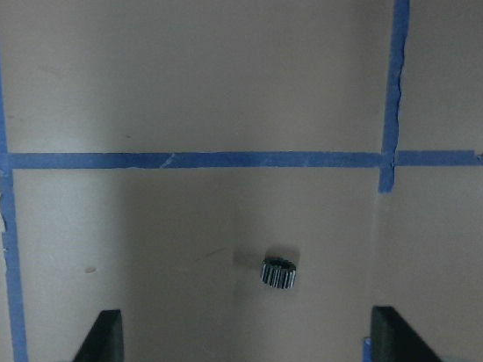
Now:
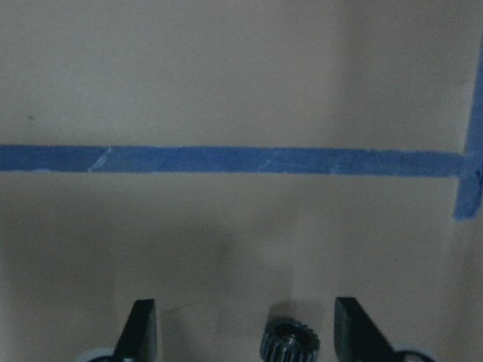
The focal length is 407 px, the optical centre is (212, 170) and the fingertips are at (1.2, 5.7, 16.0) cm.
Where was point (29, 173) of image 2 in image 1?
[125, 169]
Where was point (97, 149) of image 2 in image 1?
[166, 154]
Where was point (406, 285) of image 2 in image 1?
[349, 235]
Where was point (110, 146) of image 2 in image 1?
[173, 152]
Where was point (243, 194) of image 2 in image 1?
[251, 180]
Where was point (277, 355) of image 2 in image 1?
[272, 277]
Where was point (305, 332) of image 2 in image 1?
[287, 264]
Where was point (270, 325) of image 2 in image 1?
[266, 260]
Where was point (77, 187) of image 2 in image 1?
[153, 177]
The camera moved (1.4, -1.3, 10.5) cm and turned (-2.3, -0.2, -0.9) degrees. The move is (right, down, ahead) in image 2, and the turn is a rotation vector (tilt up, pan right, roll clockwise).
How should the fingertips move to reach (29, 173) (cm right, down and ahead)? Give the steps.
In image 1: (125, 169)
Lens distortion: small
Without the rotation = (125, 169) rotated by (2.3, 0.2, 0.9) degrees = (127, 151)
Parallax in x = 127 − 29 = 98 px
Pixels from centre = 127 − 212 = -85 px
Depth = (focal length × move right − pixels from centre × move ahead) / parallax = (407 × 1.4 − (-85) × 10.5) / 98 = (569.8 − (-892.5)) / 98 = 1462.3 / 98 = 14.9 cm
Right of the camera = (x − centre x) × depth / focal length = (29 − 212) × 14.9 / 407 = -6.7 cm
Down from the camera = (y − centre y) × depth / focal length = (173 − 170) × 14.9 / 407 = 0.1 cm
From the fingertips = (right, down, depth) − fingertips = (-6.7, 0.1, 14.9) − (1.2, 5.7, 16.0) = (-7.9, -5.6, -1.1) cm
Between the fingers? no
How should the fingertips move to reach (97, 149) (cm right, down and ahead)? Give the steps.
In image 1: (166, 154)
Lens distortion: small
Without the rotation = (166, 154) rotated by (2.3, 0.2, 0.9) degrees = (168, 137)
Parallax in x = 168 − 97 = 71 px
Pixels from centre = 168 − 212 = -44 px
Depth = (focal length × move right − pixels from centre × move ahead) / parallax = (407 × 1.4 − (-44) × 10.5) / 71 = (569.8 − (-462)) / 71 = 1031.8 / 71 = 14.5 cm
Right of the camera = (x − centre x) × depth / focal length = (97 − 212) × 14.5 / 407 = -4.1 cm
Down from the camera = (y − centre y) × depth / focal length = (149 − 170) × 14.5 / 407 = -0.7 cm
From the fingertips = (right, down, depth) − fingertips = (-4.1, -0.7, 14.5) − (1.2, 5.7, 16.0) = (-5.3, -6.4, -1.5) cm
Between the fingers? no
